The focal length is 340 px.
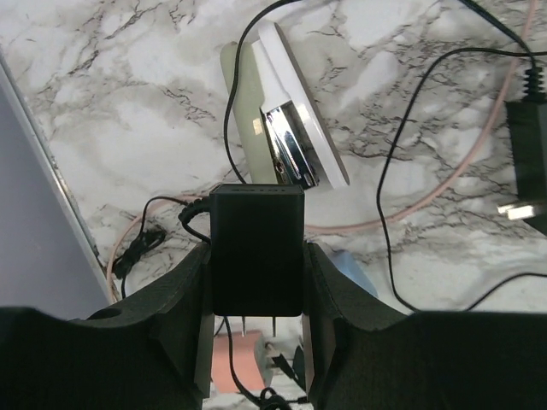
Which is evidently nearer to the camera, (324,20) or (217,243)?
(217,243)

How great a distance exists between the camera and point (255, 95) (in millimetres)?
191

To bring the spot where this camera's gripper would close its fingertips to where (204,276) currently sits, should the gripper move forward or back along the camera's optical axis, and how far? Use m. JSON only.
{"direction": "back", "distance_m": 0.042}

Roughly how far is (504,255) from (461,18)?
0.484ft

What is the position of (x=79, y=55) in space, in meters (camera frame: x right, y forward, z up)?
(-0.139, 0.234, 0.108)

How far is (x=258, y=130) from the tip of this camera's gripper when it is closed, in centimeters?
8.0

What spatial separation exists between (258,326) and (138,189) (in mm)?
145

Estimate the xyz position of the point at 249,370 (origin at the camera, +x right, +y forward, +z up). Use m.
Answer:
(-0.021, 0.254, -0.123)

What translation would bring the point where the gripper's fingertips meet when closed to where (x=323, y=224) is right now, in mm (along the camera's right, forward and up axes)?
(40, 86, 8)

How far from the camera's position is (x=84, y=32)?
22.9 cm

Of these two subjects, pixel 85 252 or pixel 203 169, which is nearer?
pixel 203 169

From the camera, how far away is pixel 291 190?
126 millimetres

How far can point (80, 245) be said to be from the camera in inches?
12.21

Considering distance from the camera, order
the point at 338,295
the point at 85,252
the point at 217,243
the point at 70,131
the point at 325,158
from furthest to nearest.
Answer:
the point at 85,252 > the point at 70,131 > the point at 325,158 > the point at 217,243 > the point at 338,295

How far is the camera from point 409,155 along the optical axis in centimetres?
20.9

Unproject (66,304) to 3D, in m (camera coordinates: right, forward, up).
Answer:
(-0.187, 0.295, -0.085)

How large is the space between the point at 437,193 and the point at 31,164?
32.8cm

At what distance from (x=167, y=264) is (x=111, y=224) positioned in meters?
0.06

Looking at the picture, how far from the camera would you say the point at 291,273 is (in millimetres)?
124

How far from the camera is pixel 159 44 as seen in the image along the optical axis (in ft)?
0.72

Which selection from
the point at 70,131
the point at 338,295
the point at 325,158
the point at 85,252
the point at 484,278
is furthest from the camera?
the point at 85,252

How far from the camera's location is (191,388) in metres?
0.09

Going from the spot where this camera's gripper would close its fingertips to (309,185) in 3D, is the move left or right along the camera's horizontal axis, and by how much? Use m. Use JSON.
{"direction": "right", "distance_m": 0.027}

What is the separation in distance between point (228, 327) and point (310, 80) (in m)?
0.20

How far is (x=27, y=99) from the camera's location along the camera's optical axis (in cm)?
25.4

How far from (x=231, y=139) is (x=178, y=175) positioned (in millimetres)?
50

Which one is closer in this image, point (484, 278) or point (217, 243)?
point (217, 243)
